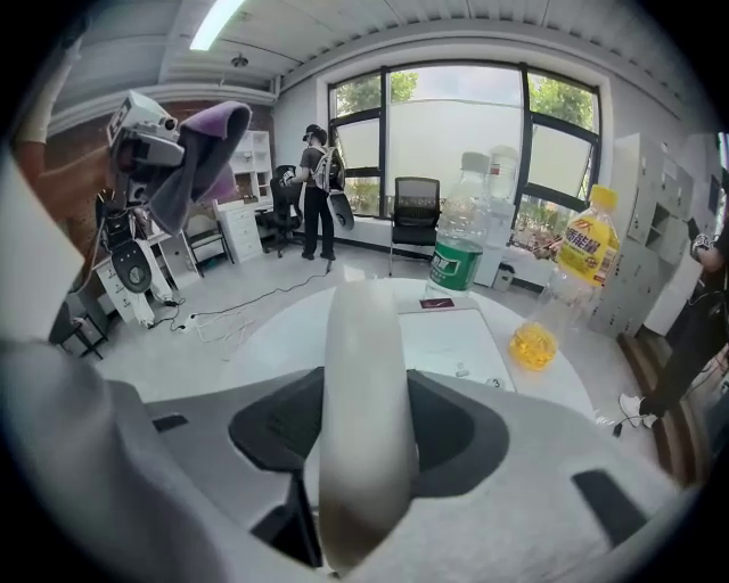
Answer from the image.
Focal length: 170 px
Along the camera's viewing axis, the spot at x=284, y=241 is 2.51 m out.
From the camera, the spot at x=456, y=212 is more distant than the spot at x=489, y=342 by 0.04 m.
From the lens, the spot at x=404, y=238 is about 1.45 m away.
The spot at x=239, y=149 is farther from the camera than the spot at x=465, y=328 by 1.66 m.
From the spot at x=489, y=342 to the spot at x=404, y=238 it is 1.40 m.
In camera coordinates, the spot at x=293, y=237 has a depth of 2.84 m.
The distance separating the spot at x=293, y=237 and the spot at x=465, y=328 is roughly 3.16 m.
